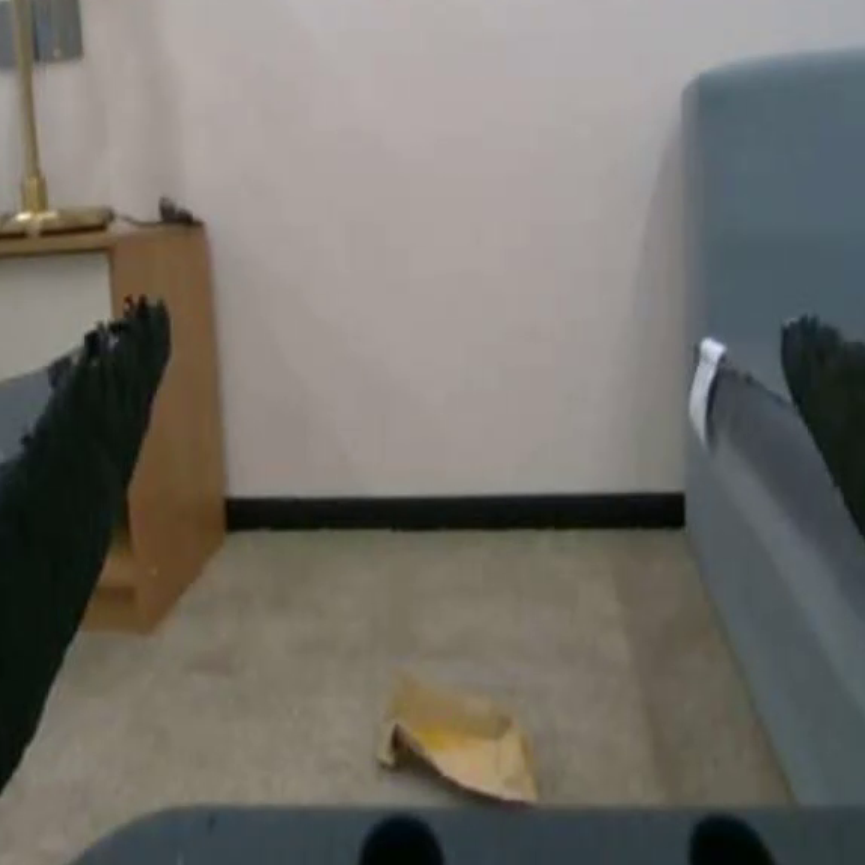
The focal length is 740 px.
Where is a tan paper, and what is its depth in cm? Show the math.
Pixel: (467, 739)
Endpoints: (386, 718), (531, 761)
Size in the image = sqrt((531 - 386)**2 + (761 - 718)**2) = 151 px
Actual size ~ 15.8 cm
Distance from the camera = focal length * actual size / size in the image = 740 * 15.8 / 151 = 77.4 cm
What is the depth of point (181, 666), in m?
0.989
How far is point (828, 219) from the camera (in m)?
1.014
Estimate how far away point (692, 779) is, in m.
0.757
